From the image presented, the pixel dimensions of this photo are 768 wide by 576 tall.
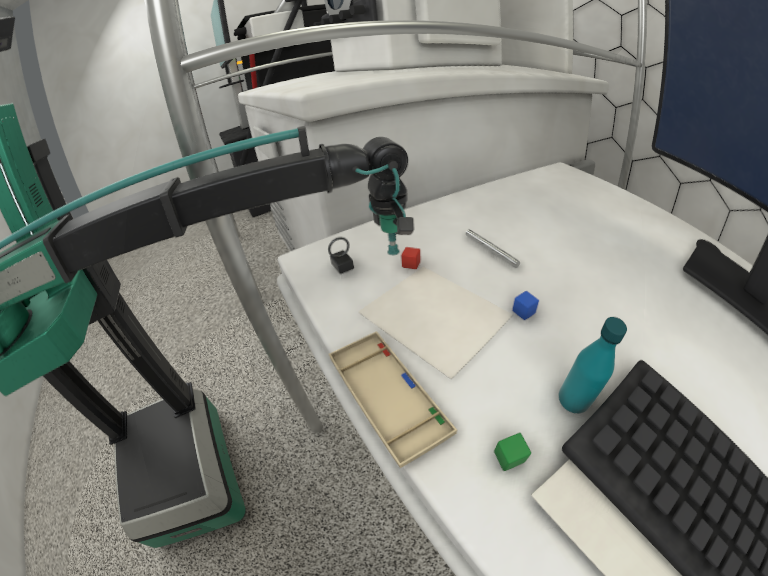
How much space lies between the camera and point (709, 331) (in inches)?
17.73

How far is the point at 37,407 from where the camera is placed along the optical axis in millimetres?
1255

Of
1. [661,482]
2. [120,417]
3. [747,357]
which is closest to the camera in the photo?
[661,482]

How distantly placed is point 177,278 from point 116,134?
197.8 centimetres

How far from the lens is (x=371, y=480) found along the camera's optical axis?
1058mm

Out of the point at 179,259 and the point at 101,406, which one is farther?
the point at 179,259

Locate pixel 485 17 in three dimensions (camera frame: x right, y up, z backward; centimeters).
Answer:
(48.7, 129.7, -116.8)

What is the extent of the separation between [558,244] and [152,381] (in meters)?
1.286

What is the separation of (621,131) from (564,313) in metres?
2.933

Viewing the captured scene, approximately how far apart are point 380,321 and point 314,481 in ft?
2.787

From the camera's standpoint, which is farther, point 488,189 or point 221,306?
point 221,306

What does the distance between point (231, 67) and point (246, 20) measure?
46.1 cm

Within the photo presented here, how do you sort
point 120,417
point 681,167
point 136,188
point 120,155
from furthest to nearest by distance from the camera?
point 136,188 → point 120,155 → point 681,167 → point 120,417

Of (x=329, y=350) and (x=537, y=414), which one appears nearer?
(x=537, y=414)

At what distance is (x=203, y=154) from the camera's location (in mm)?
423

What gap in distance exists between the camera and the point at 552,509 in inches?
11.56

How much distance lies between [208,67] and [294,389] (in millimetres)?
3428

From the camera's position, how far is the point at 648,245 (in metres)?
0.689

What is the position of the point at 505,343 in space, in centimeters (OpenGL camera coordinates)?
(20.1, -9.2, -51.9)

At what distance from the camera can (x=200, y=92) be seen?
269.9 cm

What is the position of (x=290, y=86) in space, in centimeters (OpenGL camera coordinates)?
(-37.6, 81.0, -113.0)

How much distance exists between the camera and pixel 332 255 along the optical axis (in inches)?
27.32

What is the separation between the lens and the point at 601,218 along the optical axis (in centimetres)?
80.4
